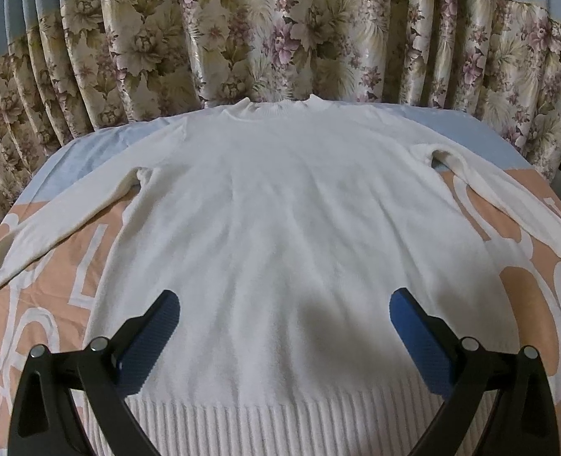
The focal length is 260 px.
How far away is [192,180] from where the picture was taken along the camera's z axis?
288 mm

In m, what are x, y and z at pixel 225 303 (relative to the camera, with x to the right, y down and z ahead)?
(-0.041, 0.056, 0.183)

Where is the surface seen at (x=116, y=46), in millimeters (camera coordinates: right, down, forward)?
(-407, -436, 406)

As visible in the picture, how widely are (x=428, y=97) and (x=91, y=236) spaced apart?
818mm

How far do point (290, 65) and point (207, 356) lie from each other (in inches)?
23.09

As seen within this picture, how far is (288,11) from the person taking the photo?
0.41m

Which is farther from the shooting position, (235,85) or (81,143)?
(235,85)

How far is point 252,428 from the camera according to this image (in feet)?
0.40

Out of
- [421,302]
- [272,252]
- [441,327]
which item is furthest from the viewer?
[272,252]

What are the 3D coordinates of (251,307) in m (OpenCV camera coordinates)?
(-0.021, 0.058, 0.179)

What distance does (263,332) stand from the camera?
0.545 ft

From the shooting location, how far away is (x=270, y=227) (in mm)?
231

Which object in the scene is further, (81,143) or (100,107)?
(100,107)

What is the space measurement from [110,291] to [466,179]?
0.42 meters

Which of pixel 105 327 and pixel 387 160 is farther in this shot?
pixel 387 160

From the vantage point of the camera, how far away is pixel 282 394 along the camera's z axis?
0.14 m

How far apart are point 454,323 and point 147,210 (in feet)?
1.01

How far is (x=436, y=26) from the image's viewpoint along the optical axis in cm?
41.3

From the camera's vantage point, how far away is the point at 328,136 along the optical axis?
1.125ft

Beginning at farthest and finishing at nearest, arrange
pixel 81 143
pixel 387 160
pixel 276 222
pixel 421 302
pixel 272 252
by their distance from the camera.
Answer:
pixel 81 143
pixel 387 160
pixel 276 222
pixel 272 252
pixel 421 302

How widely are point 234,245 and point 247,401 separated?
12.8 cm

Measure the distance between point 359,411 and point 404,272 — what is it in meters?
0.11

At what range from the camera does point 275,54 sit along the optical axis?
0.51 m
